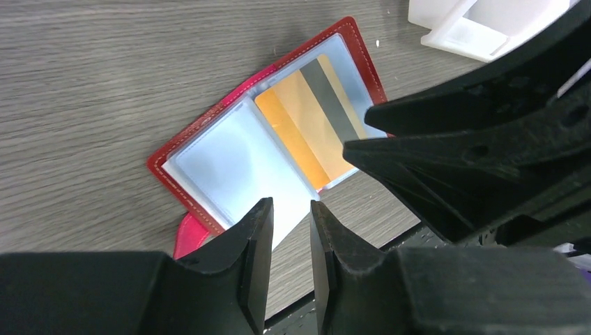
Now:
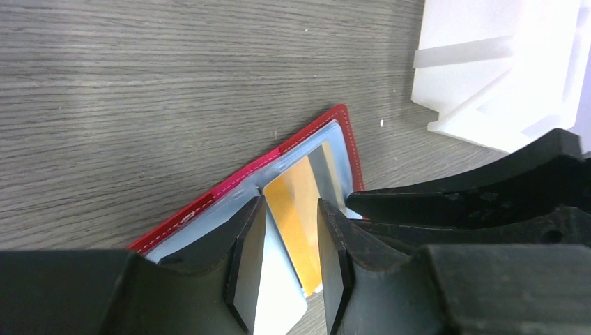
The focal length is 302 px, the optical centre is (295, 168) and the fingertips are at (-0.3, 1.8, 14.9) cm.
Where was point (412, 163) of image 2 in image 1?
[416, 83]
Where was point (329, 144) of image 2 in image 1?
[328, 57]
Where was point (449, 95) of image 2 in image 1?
[438, 7]
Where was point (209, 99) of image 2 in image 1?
[215, 21]
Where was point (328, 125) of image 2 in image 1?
[327, 40]
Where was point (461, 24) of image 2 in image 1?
out of view
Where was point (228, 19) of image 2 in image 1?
out of view
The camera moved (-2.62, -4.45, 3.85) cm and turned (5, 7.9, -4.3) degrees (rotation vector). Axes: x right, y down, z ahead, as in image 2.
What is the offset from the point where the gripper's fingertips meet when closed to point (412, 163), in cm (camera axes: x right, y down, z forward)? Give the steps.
Match in image 1: (416, 83)
Lens distortion: small
Without the rotation = (416, 83) rotated by (-5, -7.9, 4.3) degrees = (373, 121)
Disparity in y = 121 − 163 = -42 px
Pixels from centre = 121 − 168 = -47 px
Depth = (focal length × move down − pixels from centre × move ahead) ÷ disparity = (302 × (-4.45) − (-47) × 3.85) ÷ (-42) = (-1343.9 − (-180.95)) ÷ (-42) = -1162.95 ÷ (-42) = 27.7 cm
Right of the camera = (x − centre x) × depth ÷ focal length = (412 − 295) × 27.7 ÷ 302 = 10.7 cm
Down from the camera = (y − centre y) × depth ÷ focal length = (163 − 168) × 27.7 ÷ 302 = -0.5 cm
Offset = (right, down, depth) − fingertips = (10.7, -0.5, 27.7) − (-0.3, 1.8, 14.9) = (11.0, -2.3, 12.8) cm
Between the fingers? no
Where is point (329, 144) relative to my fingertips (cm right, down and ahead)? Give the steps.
Match in image 1: (328, 57)
Lens distortion: small
Without the rotation = (328, 57) rotated by (-5, -7.9, 4.3) degrees = (293, 88)
Disparity in y = 88 − 144 = -56 px
Pixels from centre = 88 − 168 = -80 px
Depth = (focal length × move down − pixels from centre × move ahead) ÷ disparity = (302 × (-4.45) − (-80) × 3.85) ÷ (-56) = (-1343.9 − (-308)) ÷ (-56) = -1035.9 ÷ (-56) = 18.5 cm
Right of the camera = (x − centre x) × depth ÷ focal length = (329 − 295) × 18.5 ÷ 302 = 2.1 cm
Down from the camera = (y − centre y) × depth ÷ focal length = (144 − 168) × 18.5 ÷ 302 = -1.5 cm
Offset = (right, down, depth) − fingertips = (2.1, -1.5, 18.5) − (-0.3, 1.8, 14.9) = (2.4, -3.3, 3.6) cm
Between the fingers? no
